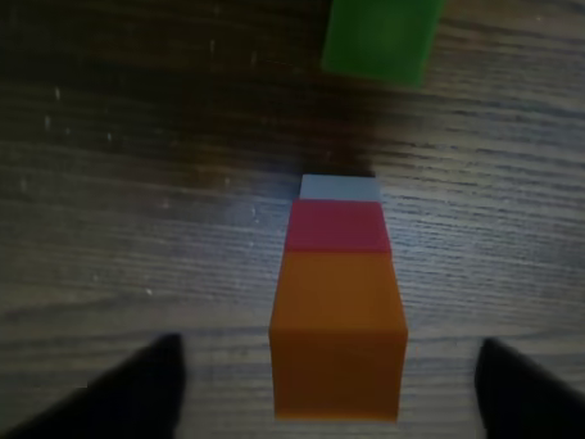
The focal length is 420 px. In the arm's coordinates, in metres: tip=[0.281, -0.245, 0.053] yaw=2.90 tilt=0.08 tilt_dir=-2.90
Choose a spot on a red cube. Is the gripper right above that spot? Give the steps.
Red cube: pixel (336, 227)
Spot straight below the gripper: (325, 362)
Gap right in the image: about 0.003 m
Gap up in the image: about 0.024 m
Image right, in the arm's axes = (cos(yaw), sin(yaw)) = (cos(2.90), sin(2.90)) = (-0.971, 0.239)
Image up, in the arm's axes = (-sin(yaw), cos(yaw)) = (-0.239, -0.971)
Move = gap right * image right + gap up * image up = 0.003 * (-0.971, 0.239) + 0.024 * (-0.239, -0.971) = (-0.009, -0.023) m
Target = tip + move = (0.281, -0.245) + (-0.009, -0.023) = (0.272, -0.268) m
Length of the move = sqrt((-0.009)^2 + (-0.023)^2) = 0.025 m
Lined up (within 0.02 m)? 0.025 >= 0.02, so no
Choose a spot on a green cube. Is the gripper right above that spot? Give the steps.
Green cube: pixel (386, 28)
Spot straight below the gripper: (325, 362)
Gap right in the image: about 0.016 m
Gap up in the image: about 0.070 m
Image right, in the arm's axes = (cos(yaw), sin(yaw)) = (cos(2.90), sin(2.90)) = (-0.971, 0.239)
Image up, in the arm's axes = (-sin(yaw), cos(yaw)) = (-0.239, -0.971)
Move = gap right * image right + gap up * image up = 0.016 * (-0.971, 0.239) + 0.070 * (-0.239, -0.971) = (-0.032, -0.064) m
Target = tip + move = (0.281, -0.245) + (-0.032, -0.064) = (0.249, -0.309) m
Length of the move = sqrt((-0.032)^2 + (-0.064)^2) = 0.072 m
Lined up (within 0.02 m)? 0.072 >= 0.02, so no
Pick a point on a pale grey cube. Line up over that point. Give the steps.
Pale grey cube: pixel (340, 188)
Spot straight below the gripper: (325, 362)
Gap right in the image: about 0.006 m
Gap up in the image: about 0.022 m
Image right, in the arm's axes = (cos(yaw), sin(yaw)) = (cos(2.90), sin(2.90)) = (-0.971, 0.239)
Image up, in the arm's axes = (-sin(yaw), cos(yaw)) = (-0.239, -0.971)
Move = gap right * image right + gap up * image up = 0.006 * (-0.971, 0.239) + 0.022 * (-0.239, -0.971) = (-0.011, -0.020) m
Target = tip + move = (0.281, -0.245) + (-0.011, -0.020) = (0.270, -0.265) m
Length of the move = sqrt((-0.011)^2 + (-0.020)^2) = 0.023 m
Lined up before the move (within 0.02 m)? 0.023 >= 0.02, so no
